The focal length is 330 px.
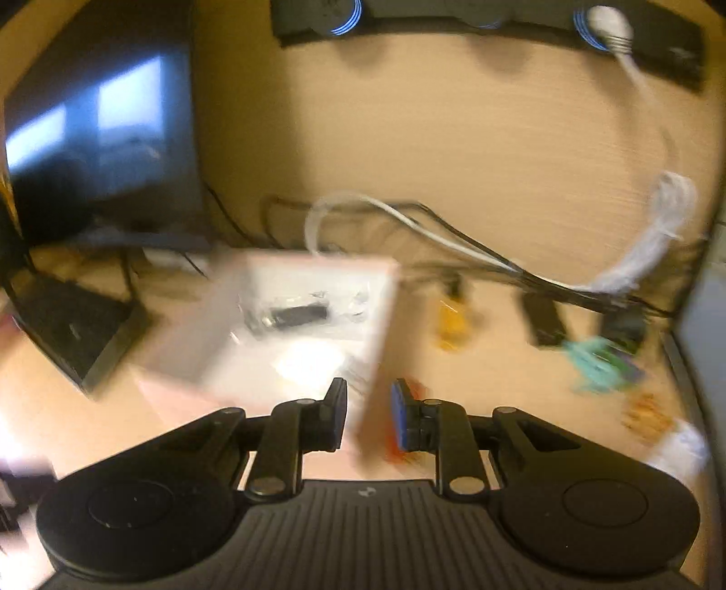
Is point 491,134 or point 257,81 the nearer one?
point 491,134

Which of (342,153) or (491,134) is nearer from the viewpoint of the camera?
(491,134)

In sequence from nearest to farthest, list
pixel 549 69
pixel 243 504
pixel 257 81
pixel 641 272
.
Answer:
pixel 243 504, pixel 549 69, pixel 641 272, pixel 257 81

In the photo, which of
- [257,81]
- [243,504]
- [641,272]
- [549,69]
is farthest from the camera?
[257,81]

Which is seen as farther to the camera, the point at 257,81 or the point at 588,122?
the point at 257,81

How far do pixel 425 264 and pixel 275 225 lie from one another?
22.4 centimetres

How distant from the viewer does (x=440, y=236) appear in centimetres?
40.2

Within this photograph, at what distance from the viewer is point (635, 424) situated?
0.22 m

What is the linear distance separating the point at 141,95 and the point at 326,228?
30.4 cm

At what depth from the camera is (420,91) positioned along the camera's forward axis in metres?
0.31

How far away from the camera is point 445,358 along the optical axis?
1.062 feet

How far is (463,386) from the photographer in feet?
0.97

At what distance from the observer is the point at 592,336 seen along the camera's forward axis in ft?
1.07

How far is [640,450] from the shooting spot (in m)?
0.21

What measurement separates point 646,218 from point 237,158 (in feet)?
1.78

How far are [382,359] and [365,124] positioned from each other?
26.6cm

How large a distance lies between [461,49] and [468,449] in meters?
0.37

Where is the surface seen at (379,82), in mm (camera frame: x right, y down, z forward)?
(14, -249, 319)

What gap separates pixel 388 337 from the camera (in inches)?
12.40

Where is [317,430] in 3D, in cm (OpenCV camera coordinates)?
(-1.4, 3.6, 9.2)

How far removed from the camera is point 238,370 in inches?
12.86

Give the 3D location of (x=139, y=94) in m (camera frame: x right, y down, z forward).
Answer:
(-0.258, -0.240, 0.263)

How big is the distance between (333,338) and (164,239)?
0.24 metres
